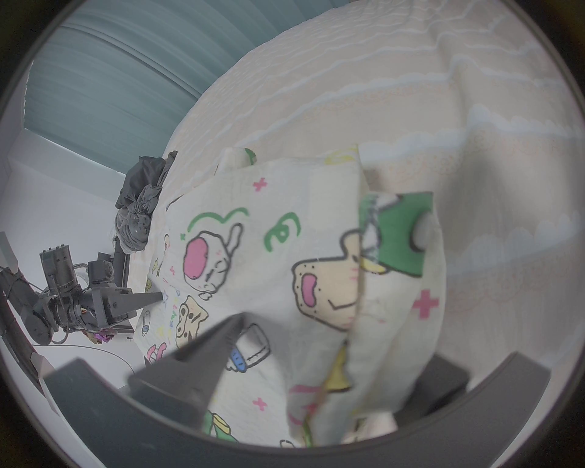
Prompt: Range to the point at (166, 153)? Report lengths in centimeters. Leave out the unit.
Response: 73.7

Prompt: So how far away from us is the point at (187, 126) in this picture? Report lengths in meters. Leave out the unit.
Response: 0.577

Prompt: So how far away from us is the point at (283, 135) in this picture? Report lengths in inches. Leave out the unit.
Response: 5.5

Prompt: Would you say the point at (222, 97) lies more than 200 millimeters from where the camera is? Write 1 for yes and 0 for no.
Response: 1

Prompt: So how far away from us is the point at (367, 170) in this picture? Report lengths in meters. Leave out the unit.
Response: 0.089

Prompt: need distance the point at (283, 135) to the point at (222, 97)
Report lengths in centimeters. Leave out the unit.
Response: 47.4

